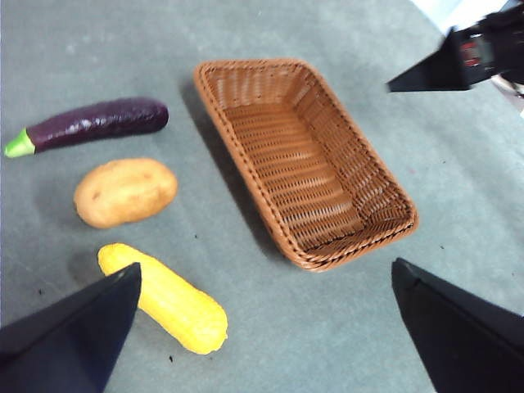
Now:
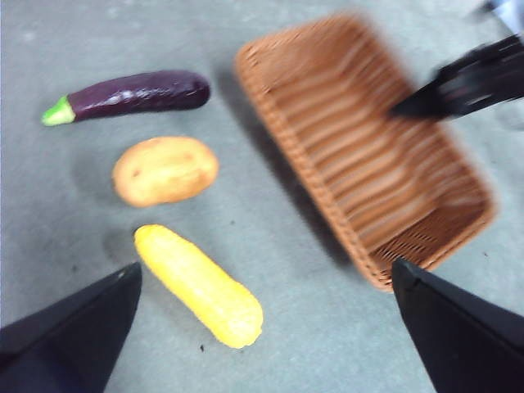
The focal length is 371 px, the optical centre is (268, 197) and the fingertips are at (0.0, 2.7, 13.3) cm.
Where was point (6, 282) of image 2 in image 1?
out of view
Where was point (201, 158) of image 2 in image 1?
[160, 176]
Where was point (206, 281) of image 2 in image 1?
[169, 291]
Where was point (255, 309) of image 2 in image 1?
[218, 314]
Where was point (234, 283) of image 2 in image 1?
[198, 293]
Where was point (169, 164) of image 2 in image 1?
[129, 184]
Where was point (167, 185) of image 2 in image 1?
[127, 204]
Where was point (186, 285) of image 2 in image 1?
[150, 298]
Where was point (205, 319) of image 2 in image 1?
[171, 329]
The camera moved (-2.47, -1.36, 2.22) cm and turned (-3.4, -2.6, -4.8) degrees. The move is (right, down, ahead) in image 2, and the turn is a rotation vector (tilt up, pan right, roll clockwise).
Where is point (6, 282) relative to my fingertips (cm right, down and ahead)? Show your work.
In image 1: out of view, so can't triangulate
Depth ≈ 28.7 cm
Right of the camera = (x - centre x) × depth / focal length = (6 - 268) × 28.7 / 371 = -20.3 cm
Down from the camera = (y - centre y) × depth / focal length = (282 - 197) × 28.7 / 371 = 6.6 cm
From the fingertips = (right, down, depth) - fingertips = (-20.3, 6.6, 28.7) - (0.0, 2.7, 13.3) = (-20.3, 3.9, 15.4) cm
Would closing now pinch that exact spot? no
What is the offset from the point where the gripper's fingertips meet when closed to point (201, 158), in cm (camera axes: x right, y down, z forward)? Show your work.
In image 1: (160, 176)
Lens distortion: small
With the camera's turn undone = (160, 176) rotated by (3.4, 2.6, 4.8) degrees = (180, 146)
Disparity in x = 180 - 201 = -21 px
Pixels from centre = 180 - 268 = -88 px
Depth = (focal length × move right - pixels from centre × move ahead) / disparity = (371 × (-2.47) - (-88) × 2.22) / (-21) = (-916.37 - (-195.36)) / (-21) = -721.01 / (-21) = 34.3 cm
Right of the camera = (x - centre x) × depth / focal length = (201 - 268) × 34.3 / 371 = -6.2 cm
Down from the camera = (y - centre y) × depth / focal length = (158 - 197) × 34.3 / 371 = -3.6 cm
From the fingertips = (right, down, depth) - fingertips = (-6.2, -3.6, 34.3) - (0.0, 2.7, 13.3) = (-6.2, -6.3, 21.0) cm
Would closing now pinch that exact spot? no
